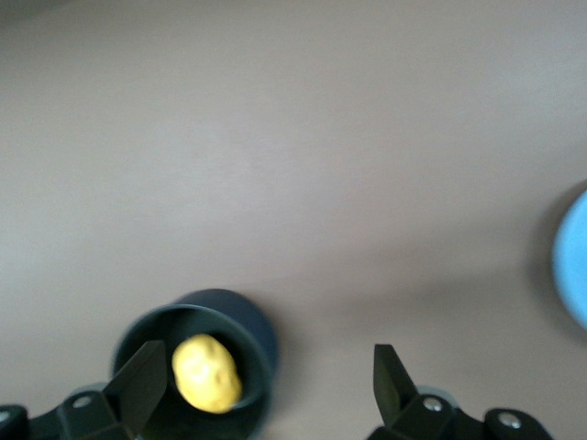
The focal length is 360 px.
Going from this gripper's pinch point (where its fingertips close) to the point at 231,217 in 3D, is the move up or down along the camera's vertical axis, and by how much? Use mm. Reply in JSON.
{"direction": "up", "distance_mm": 64}

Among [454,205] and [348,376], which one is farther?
[348,376]

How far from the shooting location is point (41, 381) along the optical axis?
469 mm

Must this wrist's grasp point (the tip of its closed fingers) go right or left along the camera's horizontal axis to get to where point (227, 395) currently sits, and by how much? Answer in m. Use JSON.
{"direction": "left", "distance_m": 0.064}

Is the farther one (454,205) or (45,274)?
(45,274)

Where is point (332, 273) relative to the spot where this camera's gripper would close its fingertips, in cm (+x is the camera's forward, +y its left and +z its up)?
(25.4, -5.4, -0.2)

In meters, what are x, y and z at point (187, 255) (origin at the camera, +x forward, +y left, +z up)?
(0.435, 0.133, -0.042)

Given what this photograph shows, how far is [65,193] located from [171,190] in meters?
0.141

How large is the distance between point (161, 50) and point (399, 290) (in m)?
0.399

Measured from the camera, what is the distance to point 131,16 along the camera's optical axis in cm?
42.1

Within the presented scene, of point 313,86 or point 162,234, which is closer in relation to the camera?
point 313,86

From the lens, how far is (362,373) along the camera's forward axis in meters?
0.421

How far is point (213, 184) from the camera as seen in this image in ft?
1.398

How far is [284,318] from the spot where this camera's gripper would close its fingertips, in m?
0.270

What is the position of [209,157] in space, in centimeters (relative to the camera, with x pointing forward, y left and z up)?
(42.4, 10.3, 7.7)

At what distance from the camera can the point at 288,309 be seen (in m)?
0.426

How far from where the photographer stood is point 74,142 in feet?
1.448

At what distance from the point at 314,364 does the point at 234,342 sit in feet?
0.328

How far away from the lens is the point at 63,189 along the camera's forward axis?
1.467ft

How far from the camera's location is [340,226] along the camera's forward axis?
1.355 ft

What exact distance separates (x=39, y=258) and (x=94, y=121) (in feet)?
0.633

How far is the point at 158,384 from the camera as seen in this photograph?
0.465 ft

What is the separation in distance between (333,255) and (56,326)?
375 mm

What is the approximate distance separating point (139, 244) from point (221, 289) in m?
0.118

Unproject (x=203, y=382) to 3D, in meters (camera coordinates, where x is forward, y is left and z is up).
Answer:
(0.377, 0.099, -0.172)
